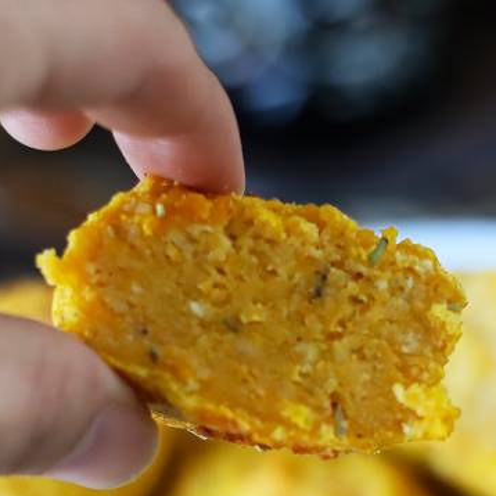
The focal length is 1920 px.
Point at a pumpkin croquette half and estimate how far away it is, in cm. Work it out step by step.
Pixel: (262, 319)
Edges: (38, 257), (441, 369)
Size in pixels = √((441 − 38)² + (369 − 257)²) = 418 px
Physical size ≈ 5.3 cm
Depth = focal length × physical size ÷ size in pixels = 1920 × 5.3 ÷ 418 = 24.3 cm
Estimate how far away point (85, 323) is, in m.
0.243
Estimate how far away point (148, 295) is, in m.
0.243
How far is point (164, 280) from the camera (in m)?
0.242
